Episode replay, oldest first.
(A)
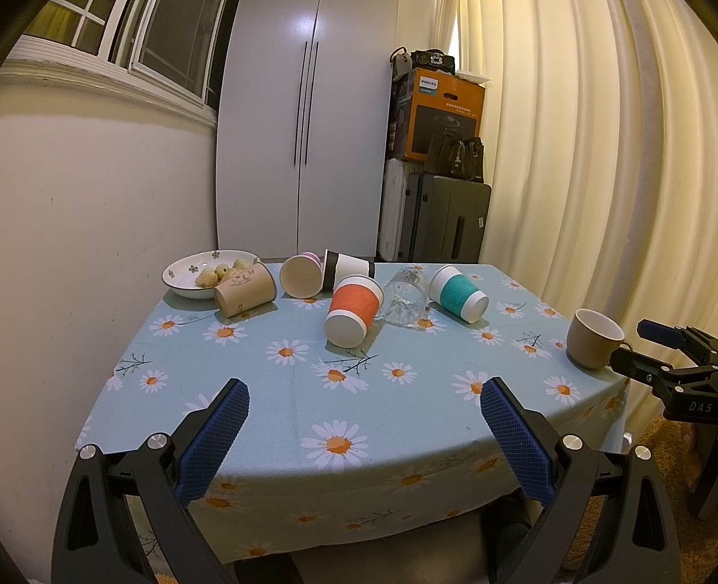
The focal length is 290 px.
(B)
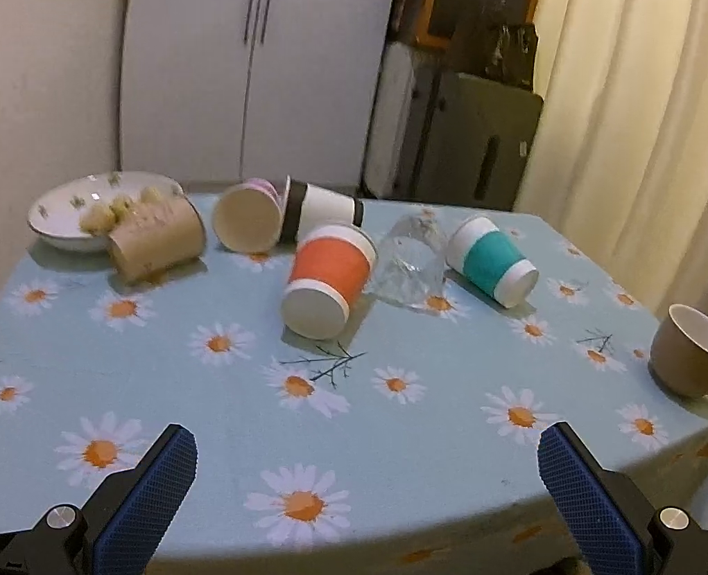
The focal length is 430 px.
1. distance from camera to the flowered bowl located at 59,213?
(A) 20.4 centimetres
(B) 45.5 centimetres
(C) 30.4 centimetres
B
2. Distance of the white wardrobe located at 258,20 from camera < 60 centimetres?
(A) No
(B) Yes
A
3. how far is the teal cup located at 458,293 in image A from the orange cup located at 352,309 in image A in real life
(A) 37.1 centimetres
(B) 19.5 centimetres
B
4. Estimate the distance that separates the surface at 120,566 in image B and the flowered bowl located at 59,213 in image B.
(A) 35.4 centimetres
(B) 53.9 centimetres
B
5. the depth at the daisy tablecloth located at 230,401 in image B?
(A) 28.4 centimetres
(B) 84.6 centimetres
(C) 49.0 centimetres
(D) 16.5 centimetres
A
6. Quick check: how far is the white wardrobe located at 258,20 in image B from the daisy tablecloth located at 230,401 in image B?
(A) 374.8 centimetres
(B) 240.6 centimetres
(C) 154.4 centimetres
C
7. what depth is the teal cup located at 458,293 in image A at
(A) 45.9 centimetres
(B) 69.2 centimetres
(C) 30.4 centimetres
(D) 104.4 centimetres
A
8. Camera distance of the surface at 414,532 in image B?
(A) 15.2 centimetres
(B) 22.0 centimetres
B
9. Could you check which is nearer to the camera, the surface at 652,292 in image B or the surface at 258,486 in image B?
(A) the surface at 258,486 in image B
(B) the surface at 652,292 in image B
A
